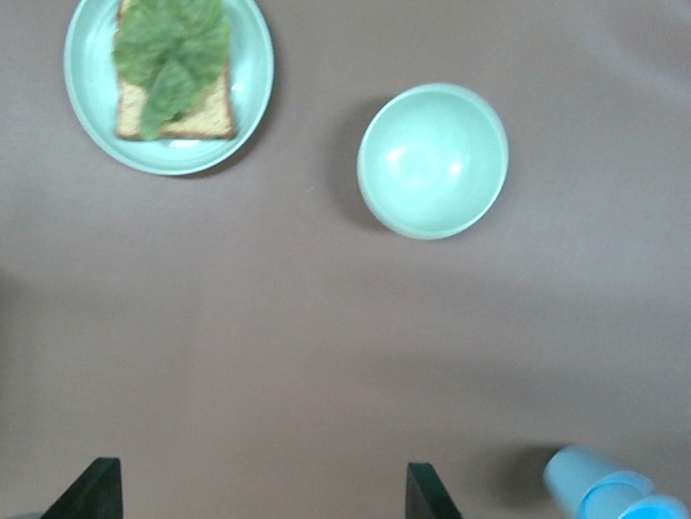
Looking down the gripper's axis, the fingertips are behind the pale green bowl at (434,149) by 339 millimetres.
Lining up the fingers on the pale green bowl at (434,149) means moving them 150 millimetres right and 190 millimetres up.
